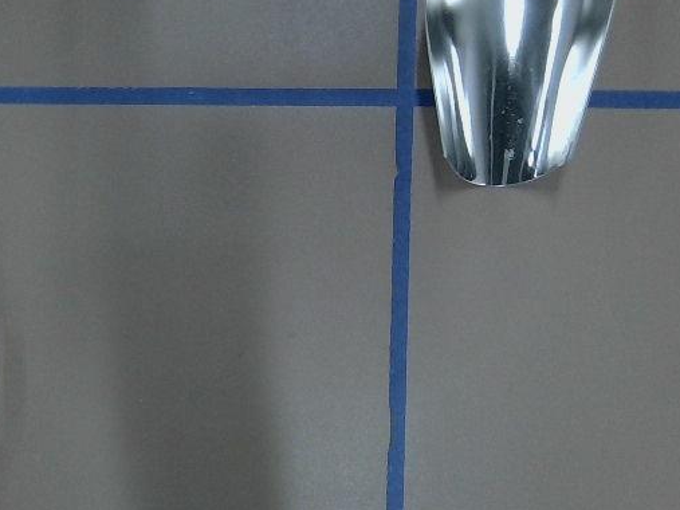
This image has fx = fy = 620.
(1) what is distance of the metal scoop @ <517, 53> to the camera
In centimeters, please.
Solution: 32.8
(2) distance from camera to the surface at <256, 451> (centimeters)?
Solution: 36.3
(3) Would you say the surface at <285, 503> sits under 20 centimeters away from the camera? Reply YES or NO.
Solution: NO
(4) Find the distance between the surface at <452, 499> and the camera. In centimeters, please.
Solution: 36.3
